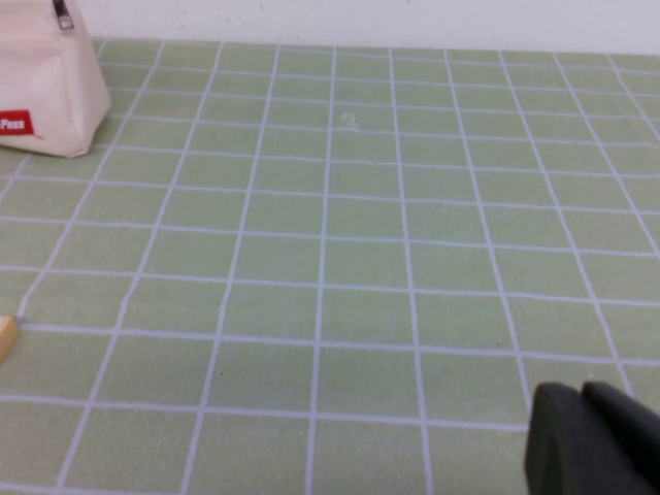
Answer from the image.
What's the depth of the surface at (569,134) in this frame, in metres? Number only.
0.465
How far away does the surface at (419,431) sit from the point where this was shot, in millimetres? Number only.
275
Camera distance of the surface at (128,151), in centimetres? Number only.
42.1
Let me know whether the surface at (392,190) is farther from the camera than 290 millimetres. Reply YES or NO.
YES.
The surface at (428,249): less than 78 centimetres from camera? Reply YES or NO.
YES.
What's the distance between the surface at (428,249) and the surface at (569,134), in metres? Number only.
0.179
